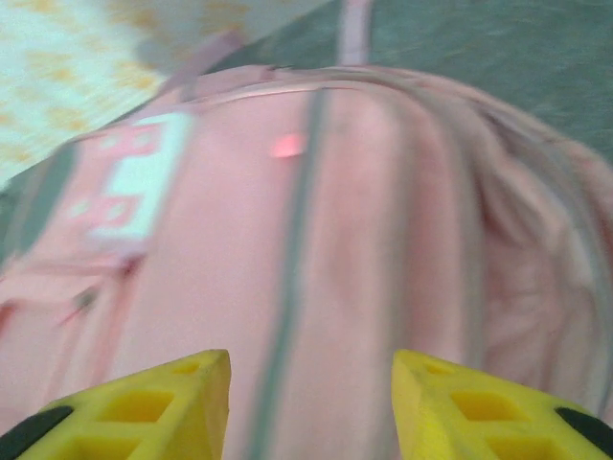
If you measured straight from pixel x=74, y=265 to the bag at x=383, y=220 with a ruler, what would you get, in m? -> 0.217 m
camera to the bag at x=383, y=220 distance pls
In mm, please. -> 167 mm
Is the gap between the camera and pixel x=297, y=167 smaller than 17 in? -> yep
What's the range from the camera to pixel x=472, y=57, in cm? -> 28.6 cm
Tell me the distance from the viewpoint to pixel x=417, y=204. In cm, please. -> 16.7 cm
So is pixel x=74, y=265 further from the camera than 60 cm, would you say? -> nope
